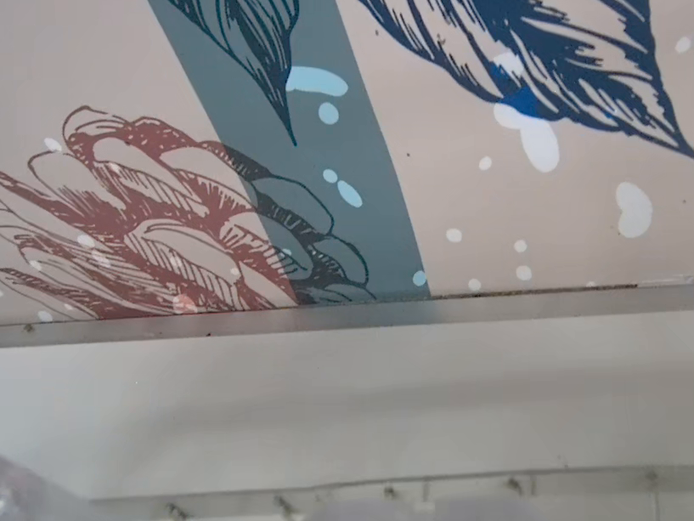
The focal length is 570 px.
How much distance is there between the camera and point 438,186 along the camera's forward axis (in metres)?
0.292

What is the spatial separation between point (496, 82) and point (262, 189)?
0.138 m

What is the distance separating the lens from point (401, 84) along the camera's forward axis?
0.268 metres

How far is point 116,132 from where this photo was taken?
0.335 meters

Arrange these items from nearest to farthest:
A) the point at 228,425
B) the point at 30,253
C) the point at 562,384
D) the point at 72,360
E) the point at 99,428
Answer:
the point at 562,384 < the point at 228,425 < the point at 99,428 < the point at 72,360 < the point at 30,253

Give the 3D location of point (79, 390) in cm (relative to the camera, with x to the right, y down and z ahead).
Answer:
(-15.1, 7.3, 35.7)

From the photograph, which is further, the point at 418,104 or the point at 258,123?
the point at 258,123

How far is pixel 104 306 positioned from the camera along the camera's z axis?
431 mm

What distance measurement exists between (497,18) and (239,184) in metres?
0.159

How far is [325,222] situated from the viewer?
0.327m

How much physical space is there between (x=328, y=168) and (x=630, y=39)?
5.98 inches

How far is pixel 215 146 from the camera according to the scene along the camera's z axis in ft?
1.050

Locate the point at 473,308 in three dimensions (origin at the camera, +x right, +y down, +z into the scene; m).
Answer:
(0.071, 0.026, 0.308)

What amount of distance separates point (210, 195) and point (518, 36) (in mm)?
185

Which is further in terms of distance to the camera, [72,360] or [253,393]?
[72,360]

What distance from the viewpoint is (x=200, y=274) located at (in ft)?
1.254

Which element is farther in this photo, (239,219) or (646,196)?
(239,219)

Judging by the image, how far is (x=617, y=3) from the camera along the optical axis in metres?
0.219

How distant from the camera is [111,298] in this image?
1.389 ft

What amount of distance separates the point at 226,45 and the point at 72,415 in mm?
207

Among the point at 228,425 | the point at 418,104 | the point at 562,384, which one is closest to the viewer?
the point at 562,384

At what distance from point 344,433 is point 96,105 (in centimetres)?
20.1

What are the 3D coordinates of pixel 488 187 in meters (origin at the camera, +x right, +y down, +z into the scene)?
(0.072, -0.033, 0.282)
